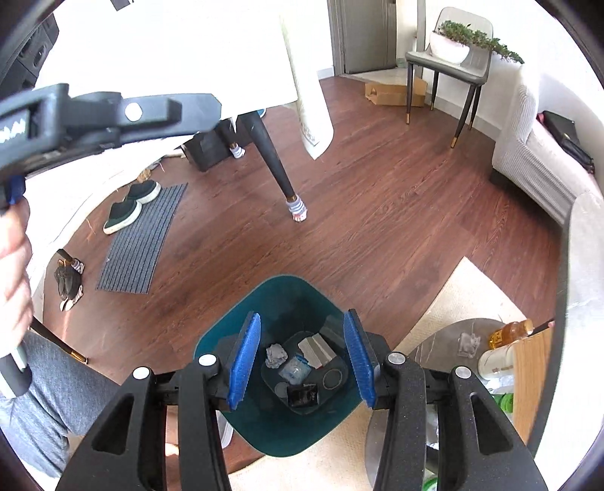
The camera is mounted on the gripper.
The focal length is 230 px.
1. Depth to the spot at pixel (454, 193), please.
I'd say 75.9 centimetres.
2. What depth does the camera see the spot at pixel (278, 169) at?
The spot at pixel (278, 169) sits about 59.6 centimetres away.
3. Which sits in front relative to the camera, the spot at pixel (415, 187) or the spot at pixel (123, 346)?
The closer one is the spot at pixel (123, 346).
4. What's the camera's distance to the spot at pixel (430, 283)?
About 59.3 centimetres from the camera.
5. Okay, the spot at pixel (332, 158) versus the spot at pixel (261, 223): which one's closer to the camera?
The spot at pixel (261, 223) is nearer.
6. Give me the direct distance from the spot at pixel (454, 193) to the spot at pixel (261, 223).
Approximately 76.5 centimetres.
